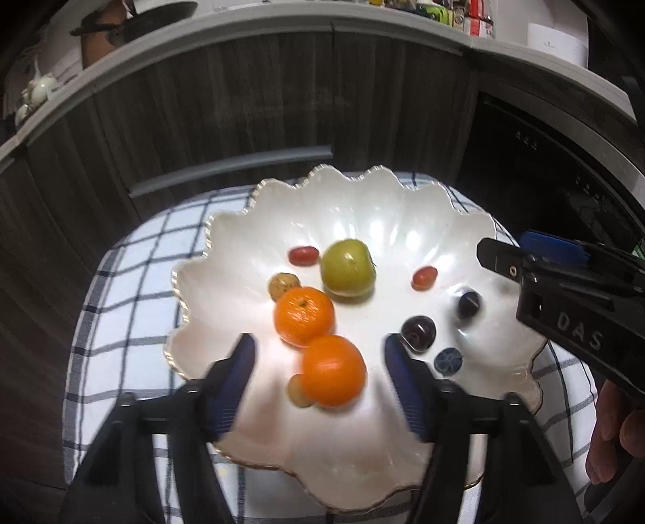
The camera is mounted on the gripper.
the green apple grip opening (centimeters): 4.2
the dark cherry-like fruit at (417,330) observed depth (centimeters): 17.0
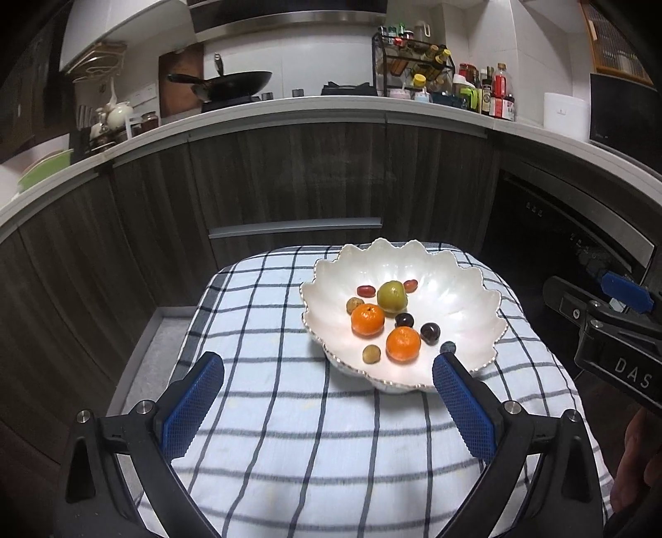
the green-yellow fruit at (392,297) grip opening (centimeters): 4.3
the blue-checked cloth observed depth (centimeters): 22.3
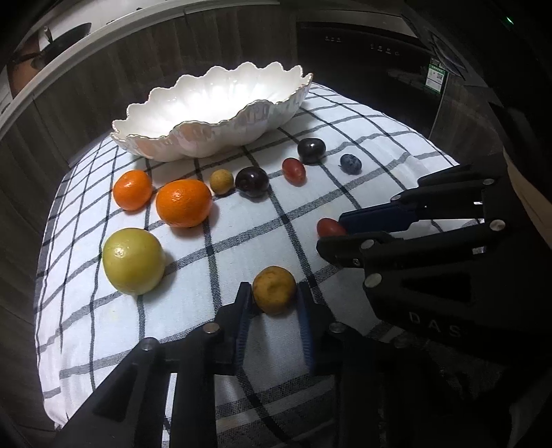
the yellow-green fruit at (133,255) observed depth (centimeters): 10.9
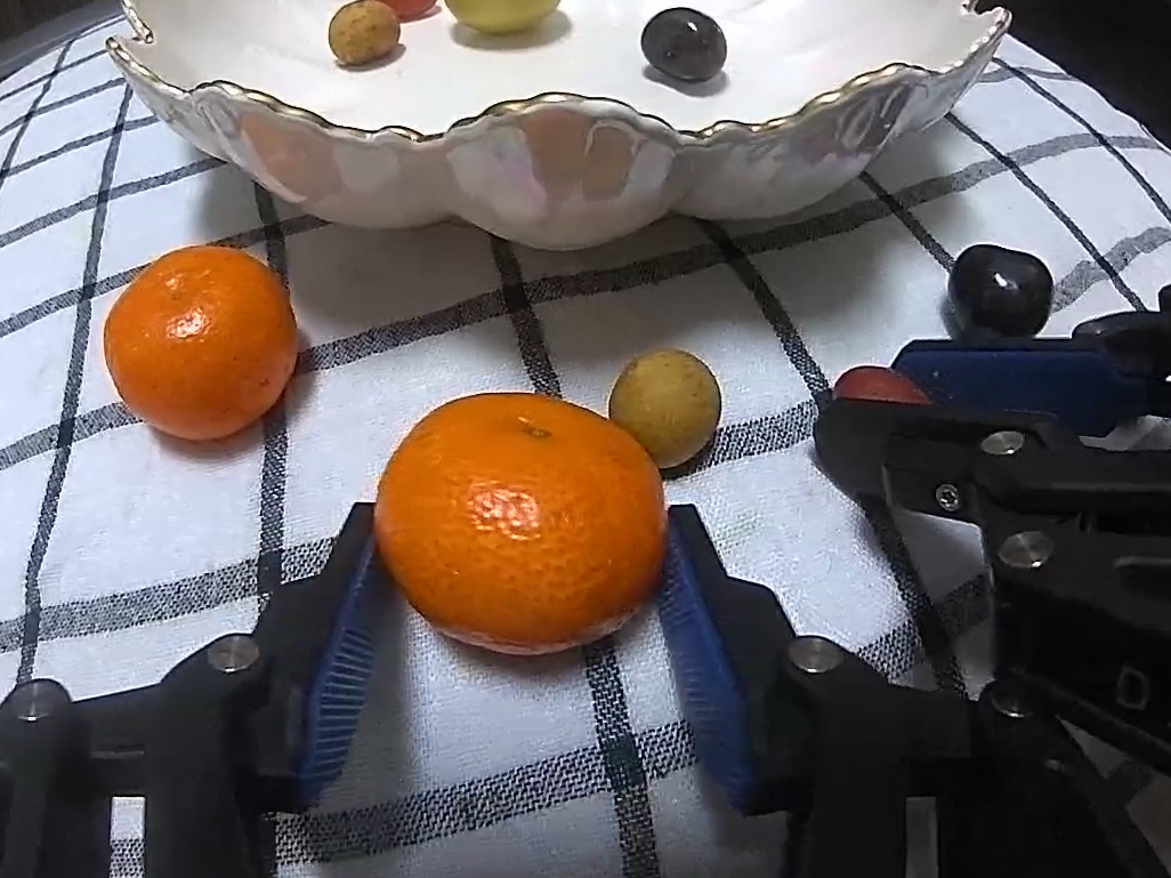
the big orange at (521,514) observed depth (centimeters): 9.4
